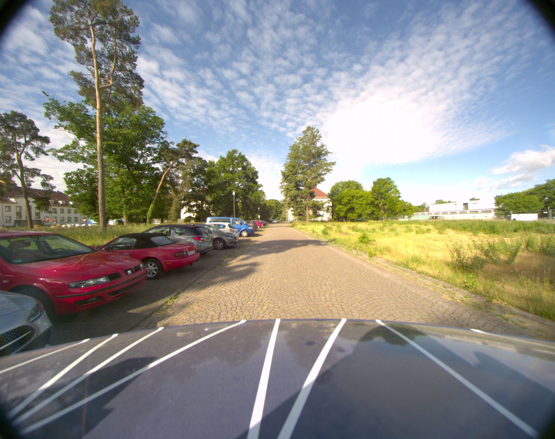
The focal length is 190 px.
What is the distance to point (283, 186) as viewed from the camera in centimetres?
6404

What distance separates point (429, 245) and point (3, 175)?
6117 cm

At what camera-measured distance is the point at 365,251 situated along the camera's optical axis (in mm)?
9223

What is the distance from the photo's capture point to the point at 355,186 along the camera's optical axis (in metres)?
78.3

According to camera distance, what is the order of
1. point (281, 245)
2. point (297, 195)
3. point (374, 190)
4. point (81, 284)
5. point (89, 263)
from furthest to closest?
point (297, 195)
point (374, 190)
point (281, 245)
point (89, 263)
point (81, 284)

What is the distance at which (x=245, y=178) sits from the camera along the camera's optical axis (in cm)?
7059

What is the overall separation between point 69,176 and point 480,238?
8216 cm

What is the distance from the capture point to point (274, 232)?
2564cm

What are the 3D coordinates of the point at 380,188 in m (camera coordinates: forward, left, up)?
(46.59, -24.37, 7.89)

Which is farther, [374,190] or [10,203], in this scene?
[10,203]

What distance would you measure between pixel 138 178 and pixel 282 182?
38464 mm

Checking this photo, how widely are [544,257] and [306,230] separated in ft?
66.0

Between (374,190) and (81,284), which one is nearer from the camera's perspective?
(81,284)

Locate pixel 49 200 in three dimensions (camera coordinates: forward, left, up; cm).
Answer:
(3737, 4389, 405)

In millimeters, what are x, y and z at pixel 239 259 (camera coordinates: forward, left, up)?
(8825, 1792, -1685)

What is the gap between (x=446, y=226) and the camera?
20.0 metres

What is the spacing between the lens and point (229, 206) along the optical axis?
65.5 meters

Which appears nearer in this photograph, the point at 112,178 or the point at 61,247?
the point at 61,247

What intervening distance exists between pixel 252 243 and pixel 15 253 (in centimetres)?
1100

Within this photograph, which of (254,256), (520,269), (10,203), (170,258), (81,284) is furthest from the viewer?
(10,203)

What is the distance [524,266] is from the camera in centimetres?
603

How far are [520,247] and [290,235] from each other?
15.8 m

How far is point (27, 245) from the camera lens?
361 centimetres
